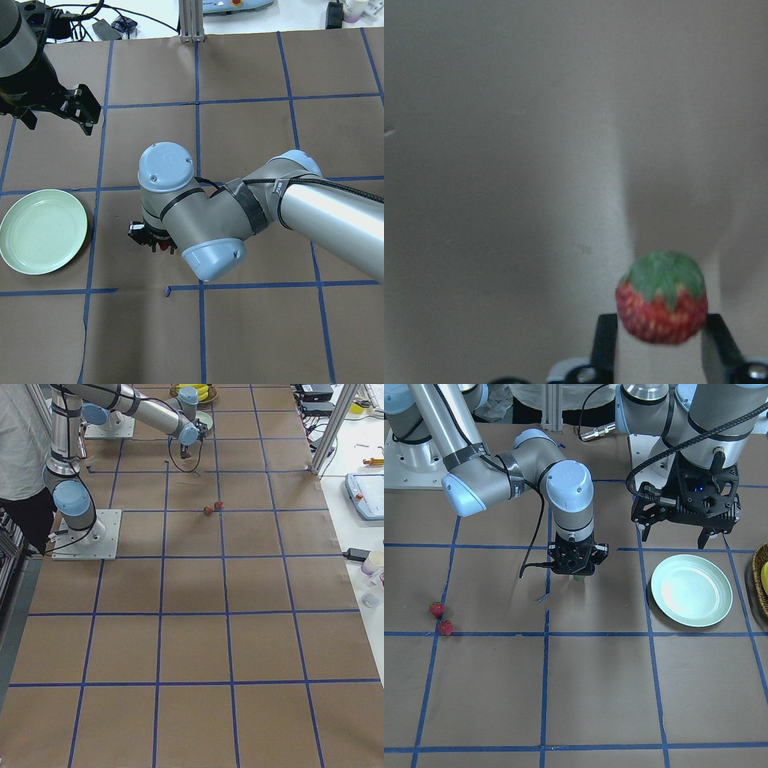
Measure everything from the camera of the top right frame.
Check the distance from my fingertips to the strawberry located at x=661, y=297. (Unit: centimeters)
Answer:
2.6 cm
